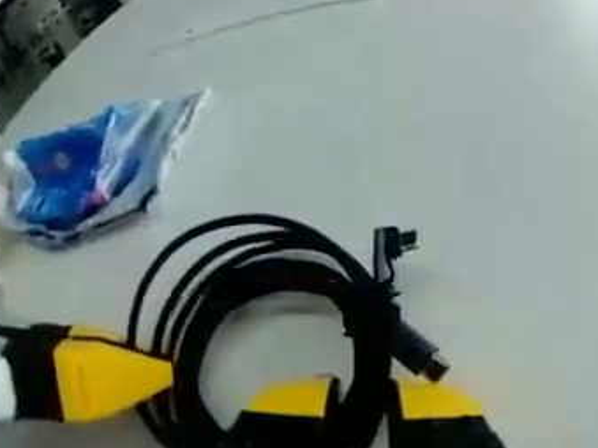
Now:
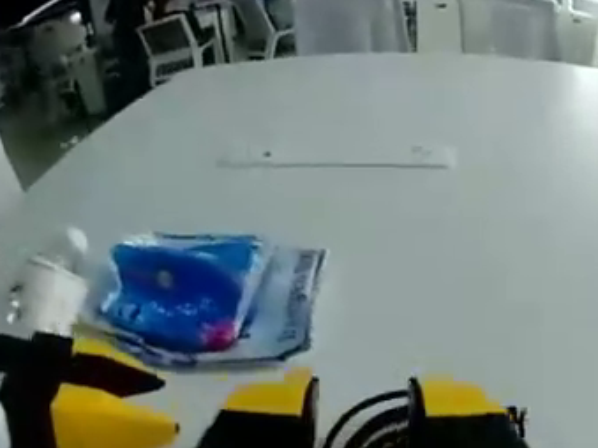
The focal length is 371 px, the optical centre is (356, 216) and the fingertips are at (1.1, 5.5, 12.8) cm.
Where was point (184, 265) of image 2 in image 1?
[74, 141]
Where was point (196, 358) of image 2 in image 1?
[78, 230]
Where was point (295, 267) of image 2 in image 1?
[175, 114]
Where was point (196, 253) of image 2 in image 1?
[83, 125]
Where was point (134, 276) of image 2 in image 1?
[41, 168]
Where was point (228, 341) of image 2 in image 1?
[99, 202]
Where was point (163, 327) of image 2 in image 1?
[57, 208]
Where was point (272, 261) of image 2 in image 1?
[156, 116]
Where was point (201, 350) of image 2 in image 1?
[81, 219]
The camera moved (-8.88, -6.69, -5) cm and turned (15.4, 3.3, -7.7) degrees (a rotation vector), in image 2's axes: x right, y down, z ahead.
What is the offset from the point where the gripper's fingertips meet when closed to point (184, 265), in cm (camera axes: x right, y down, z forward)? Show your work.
In image 1: (74, 141)
Lens distortion: too large to triangulate
Depth ≈ 26.7 cm
Right of the camera ≈ -13.5 cm
Down from the camera ≈ 3.9 cm
Offset = (right, down, depth) - fingertips = (-13.5, 3.9, 26.7) - (1.1, 5.5, 12.8) = (-14.6, -1.6, 13.9) cm
Between the fingers? no
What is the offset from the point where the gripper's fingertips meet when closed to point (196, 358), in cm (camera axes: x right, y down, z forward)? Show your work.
In image 1: (78, 230)
Lens distortion: too large to triangulate
Depth ≈ 23.3 cm
Right of the camera ≈ -11.4 cm
Down from the camera ≈ 10.2 cm
Offset = (right, down, depth) - fingertips = (-11.4, 10.2, 23.3) - (1.1, 5.5, 12.8) = (-12.5, 4.7, 10.5) cm
Between the fingers? no
